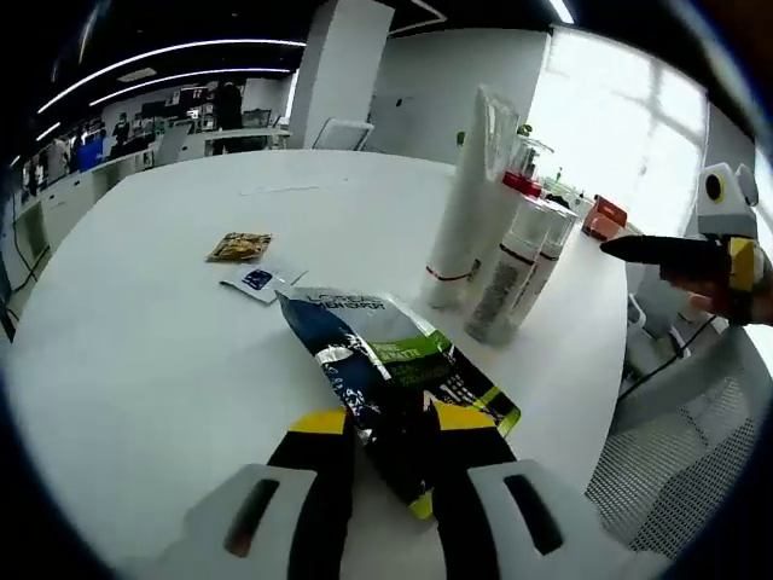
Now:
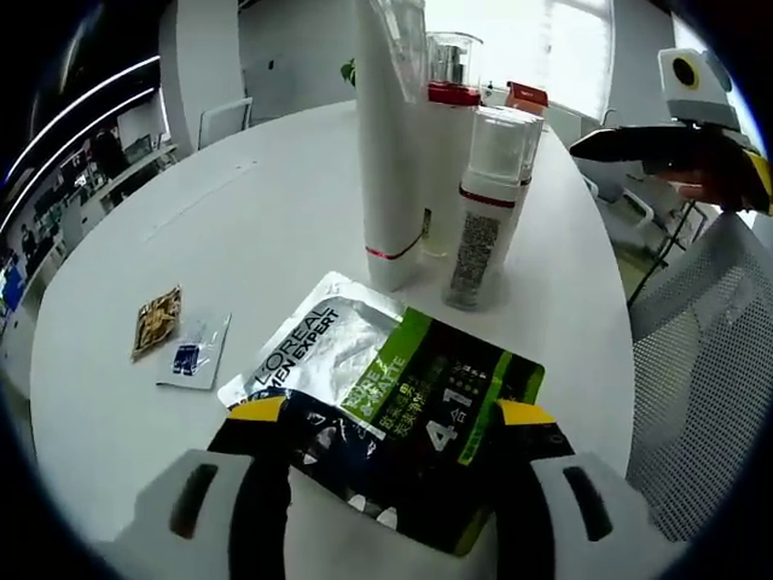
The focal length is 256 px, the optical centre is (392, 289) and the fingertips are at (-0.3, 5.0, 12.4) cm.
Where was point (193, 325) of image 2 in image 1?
[274, 263]
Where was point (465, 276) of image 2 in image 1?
[485, 308]
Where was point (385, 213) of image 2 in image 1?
[448, 246]
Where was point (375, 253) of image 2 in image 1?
[431, 272]
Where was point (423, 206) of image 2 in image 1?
[475, 256]
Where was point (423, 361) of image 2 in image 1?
[433, 358]
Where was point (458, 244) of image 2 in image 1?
[487, 283]
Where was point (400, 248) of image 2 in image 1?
[449, 275]
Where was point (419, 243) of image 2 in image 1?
[464, 282]
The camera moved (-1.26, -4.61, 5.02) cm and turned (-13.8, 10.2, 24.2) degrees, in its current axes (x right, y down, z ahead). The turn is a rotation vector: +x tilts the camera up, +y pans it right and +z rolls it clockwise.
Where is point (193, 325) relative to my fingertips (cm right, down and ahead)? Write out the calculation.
Same point in image 1: (274, 263)
Lens distortion: too large to triangulate
Depth by eye ≈ 15.4 cm
Right of the camera ≈ -15.6 cm
Down from the camera ≈ 2.8 cm
From the fingertips = (right, down, depth) − fingertips = (-15.6, 2.8, 15.4) − (-0.3, 5.0, 12.4) = (-15.3, -2.2, 3.0) cm
Would closing now pinch that exact spot? no
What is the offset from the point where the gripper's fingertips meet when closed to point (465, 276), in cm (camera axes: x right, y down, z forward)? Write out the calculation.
Same point in image 1: (485, 308)
Lens distortion: small
Corrected for the turn = (485, 308) rotated by (13.8, -10.2, -24.2) degrees = (426, 218)
Parallax in y = 218 − 276 = -58 px
Pixels from centre = 218 − 289 = -71 px
Depth = (focal length × move down − pixels from centre × move ahead) ÷ parallax = (256 × (-4.61) − (-71) × 5.02) ÷ (-58) = (-1180.16 − (-356.42)) ÷ (-58) = -823.74 ÷ (-58) = 14.2 cm
Right of the camera = (x − centre x) × depth ÷ focal length = (465 − 392) × 14.2 ÷ 256 = 4.0 cm
Down from the camera = (y − centre y) × depth ÷ focal length = (276 − 289) × 14.2 ÷ 256 = -0.7 cm
From the fingertips = (right, down, depth) − fingertips = (4.0, -0.7, 14.2) − (-0.3, 5.0, 12.4) = (4.3, -5.7, 1.8) cm
Would closing now pinch that exact spot? no
